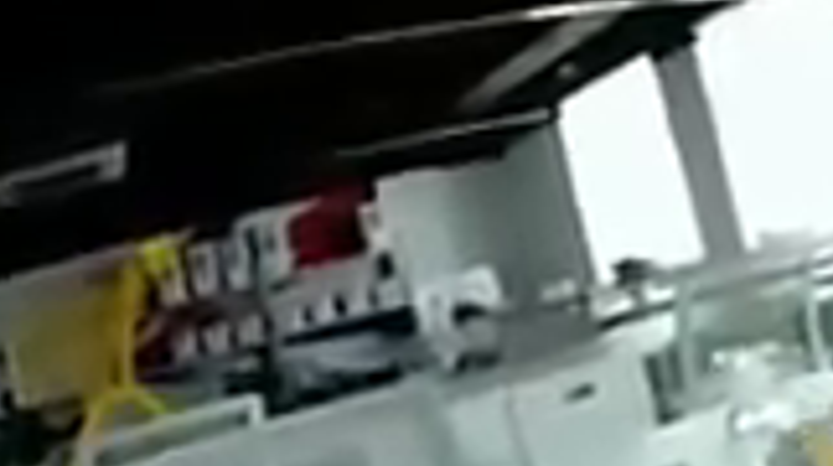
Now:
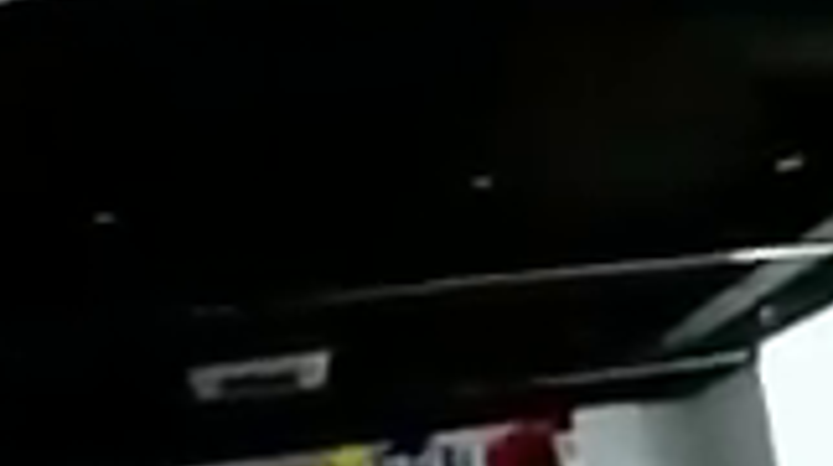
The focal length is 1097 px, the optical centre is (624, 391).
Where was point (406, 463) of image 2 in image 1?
[211, 249]
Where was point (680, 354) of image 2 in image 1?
[479, 116]
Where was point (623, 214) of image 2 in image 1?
out of view
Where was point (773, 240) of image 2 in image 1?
out of view
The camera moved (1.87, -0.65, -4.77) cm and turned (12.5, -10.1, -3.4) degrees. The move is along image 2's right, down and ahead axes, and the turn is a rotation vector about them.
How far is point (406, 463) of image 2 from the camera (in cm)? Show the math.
Same point in image 1: (211, 249)
Lens distortion: too large to triangulate
Depth ~ 615.6 cm
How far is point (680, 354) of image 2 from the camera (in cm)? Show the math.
Same point in image 1: (479, 116)
Lens distortion: small
Corrected for the turn = (479, 116) rotated by (-12.5, 10.1, 3.4) degrees = (684, 360)
Disparity in y = 360 - 354 = 6 px, too small to triangulate
Depth ~ 626.9 cm
